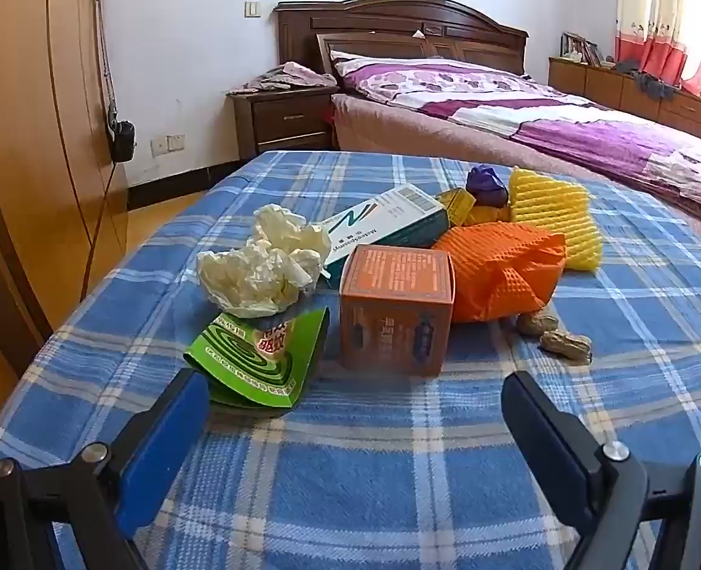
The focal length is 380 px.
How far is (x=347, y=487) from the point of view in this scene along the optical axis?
129 millimetres

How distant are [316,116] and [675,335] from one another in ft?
5.76

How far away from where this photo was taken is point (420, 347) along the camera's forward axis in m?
0.16

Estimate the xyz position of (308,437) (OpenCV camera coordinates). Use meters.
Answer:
(-0.017, 0.063, 0.147)

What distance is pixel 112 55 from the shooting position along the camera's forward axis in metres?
1.30

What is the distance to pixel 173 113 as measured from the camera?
1619 mm

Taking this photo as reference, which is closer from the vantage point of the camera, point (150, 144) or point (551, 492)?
point (551, 492)

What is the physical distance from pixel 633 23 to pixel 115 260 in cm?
394.9

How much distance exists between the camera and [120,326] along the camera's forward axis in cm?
19.8

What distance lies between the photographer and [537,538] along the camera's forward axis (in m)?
0.10

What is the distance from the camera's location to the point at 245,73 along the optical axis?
5.554 ft

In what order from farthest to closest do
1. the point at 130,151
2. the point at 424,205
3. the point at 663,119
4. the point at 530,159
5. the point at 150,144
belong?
the point at 663,119
the point at 150,144
the point at 130,151
the point at 530,159
the point at 424,205

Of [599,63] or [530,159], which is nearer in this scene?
[530,159]

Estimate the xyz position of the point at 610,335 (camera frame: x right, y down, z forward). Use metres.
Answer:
(0.157, 0.033, 0.188)

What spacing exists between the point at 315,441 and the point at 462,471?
2.38 inches

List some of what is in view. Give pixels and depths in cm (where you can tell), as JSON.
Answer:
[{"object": "yellow foam netting", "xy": [553, 217], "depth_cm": 25.6}, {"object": "orange box", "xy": [396, 316], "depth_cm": 15.5}, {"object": "white-and-teal carton", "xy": [387, 223], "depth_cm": 23.5}, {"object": "crumpled tissue", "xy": [264, 266], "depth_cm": 19.8}, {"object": "orange mesh bag", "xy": [503, 272]}, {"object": "green packet", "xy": [257, 359], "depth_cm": 17.6}]

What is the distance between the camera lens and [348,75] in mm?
1696

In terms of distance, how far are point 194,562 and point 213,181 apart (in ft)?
6.68
